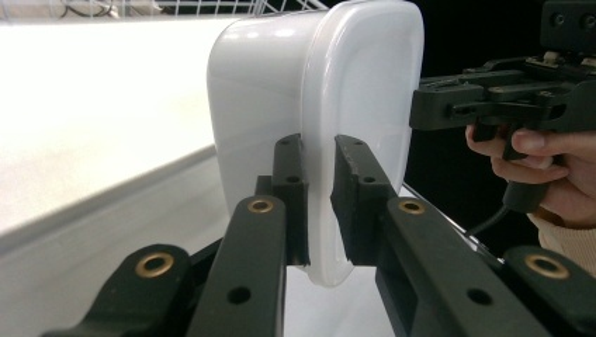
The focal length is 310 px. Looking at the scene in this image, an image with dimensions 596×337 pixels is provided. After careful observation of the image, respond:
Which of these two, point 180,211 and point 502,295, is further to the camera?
point 180,211

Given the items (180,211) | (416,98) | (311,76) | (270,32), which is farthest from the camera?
(180,211)

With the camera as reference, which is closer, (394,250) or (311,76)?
(394,250)

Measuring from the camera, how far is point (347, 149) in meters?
0.101

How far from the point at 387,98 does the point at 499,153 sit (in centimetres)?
10.7

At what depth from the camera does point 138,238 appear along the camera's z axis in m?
0.320

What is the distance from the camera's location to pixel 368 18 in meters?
0.127

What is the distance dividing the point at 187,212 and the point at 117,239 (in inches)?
3.07

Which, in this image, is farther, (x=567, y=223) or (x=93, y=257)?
(x=93, y=257)

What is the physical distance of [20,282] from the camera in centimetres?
25.7

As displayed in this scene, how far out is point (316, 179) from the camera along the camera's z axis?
0.409 ft

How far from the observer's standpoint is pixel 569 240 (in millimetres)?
238

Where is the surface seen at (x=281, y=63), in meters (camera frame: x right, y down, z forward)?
(-0.006, -0.044, 0.128)

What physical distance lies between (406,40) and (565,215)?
0.187m

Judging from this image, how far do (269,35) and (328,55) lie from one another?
4.4 centimetres

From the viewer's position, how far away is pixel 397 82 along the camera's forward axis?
180 mm

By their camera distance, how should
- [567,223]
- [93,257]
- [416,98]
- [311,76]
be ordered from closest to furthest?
[311,76], [416,98], [567,223], [93,257]

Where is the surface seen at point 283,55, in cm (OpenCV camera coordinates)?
(-0.6, -4.7, 12.8)

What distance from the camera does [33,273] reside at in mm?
265

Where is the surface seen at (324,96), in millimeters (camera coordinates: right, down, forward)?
(10, -26, 111)

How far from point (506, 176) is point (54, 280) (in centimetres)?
38.5

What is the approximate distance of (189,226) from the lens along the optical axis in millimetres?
352

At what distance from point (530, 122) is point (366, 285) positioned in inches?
12.13
